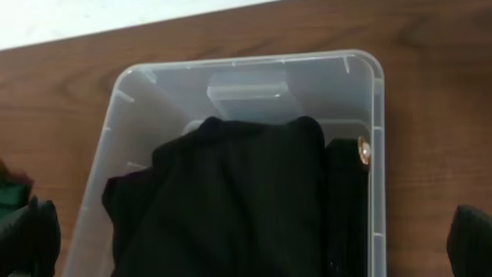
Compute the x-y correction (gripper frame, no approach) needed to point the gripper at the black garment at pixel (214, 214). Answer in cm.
Left: 3.4 cm / down: 16.5 cm.
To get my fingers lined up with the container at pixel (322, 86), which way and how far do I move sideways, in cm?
Right: 6.8 cm.
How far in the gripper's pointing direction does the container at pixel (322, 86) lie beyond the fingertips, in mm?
About 293 mm.
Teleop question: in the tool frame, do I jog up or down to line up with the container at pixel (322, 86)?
Down.
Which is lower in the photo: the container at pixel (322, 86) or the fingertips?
The fingertips.
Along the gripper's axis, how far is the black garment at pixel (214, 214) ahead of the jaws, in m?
About 0.191 m.
